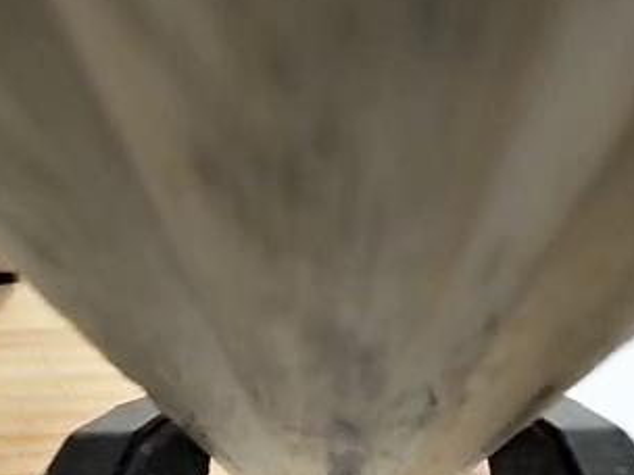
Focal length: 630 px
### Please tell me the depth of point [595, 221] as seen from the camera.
1.6 inches.

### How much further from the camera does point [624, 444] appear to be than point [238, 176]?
1.1 inches.

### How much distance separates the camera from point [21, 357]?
6.4 inches.

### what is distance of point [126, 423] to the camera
2.9 inches.

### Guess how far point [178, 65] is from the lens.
1.4 inches.

